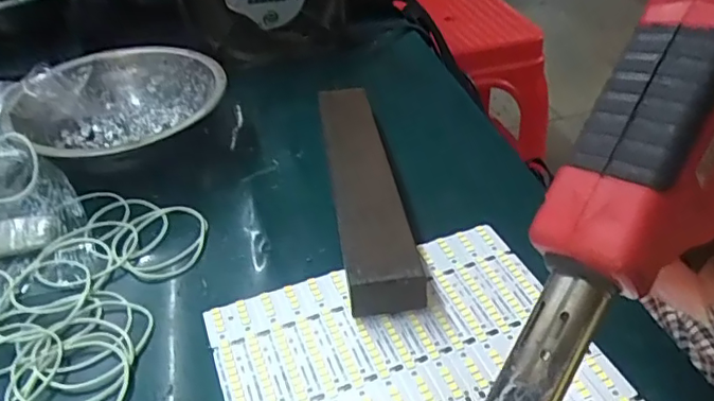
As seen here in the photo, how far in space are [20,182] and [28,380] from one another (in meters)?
0.123

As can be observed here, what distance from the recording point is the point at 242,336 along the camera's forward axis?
0.250 metres

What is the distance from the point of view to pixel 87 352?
0.859ft

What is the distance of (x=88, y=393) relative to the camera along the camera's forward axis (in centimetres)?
24.9

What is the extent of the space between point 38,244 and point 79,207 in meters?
0.035

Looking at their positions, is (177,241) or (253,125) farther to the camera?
(253,125)

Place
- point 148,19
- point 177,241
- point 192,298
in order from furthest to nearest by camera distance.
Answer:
point 148,19 → point 177,241 → point 192,298

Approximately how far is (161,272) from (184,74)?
16.4 centimetres

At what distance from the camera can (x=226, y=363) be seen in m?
0.239

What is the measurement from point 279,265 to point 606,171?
18.9 cm

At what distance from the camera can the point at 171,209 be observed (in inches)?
13.01

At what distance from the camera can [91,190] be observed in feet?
1.118

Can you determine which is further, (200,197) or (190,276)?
(200,197)

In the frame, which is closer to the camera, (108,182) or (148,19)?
(108,182)

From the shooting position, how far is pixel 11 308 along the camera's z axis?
281 millimetres

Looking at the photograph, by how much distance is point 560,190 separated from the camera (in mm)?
148

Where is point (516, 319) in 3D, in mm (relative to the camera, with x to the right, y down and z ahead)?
(68, 51, 252)

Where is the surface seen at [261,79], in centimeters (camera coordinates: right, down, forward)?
(-7.3, -9.2, 45.3)

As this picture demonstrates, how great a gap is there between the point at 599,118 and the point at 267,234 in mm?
201

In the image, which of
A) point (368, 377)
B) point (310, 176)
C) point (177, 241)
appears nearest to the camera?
point (368, 377)

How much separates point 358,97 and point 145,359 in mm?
213

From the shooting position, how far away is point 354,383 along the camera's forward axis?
23.1 cm

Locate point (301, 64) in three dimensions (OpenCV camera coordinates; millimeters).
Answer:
(-43, -105, 462)
